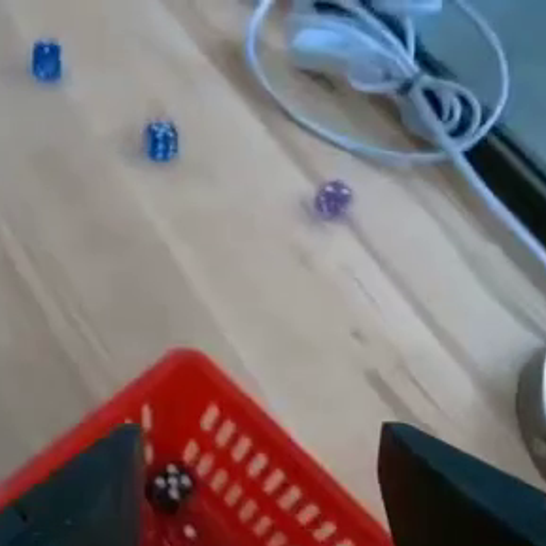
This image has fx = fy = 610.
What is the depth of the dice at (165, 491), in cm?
19.9
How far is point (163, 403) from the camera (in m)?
0.189
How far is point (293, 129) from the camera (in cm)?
33.1
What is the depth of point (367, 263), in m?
0.292
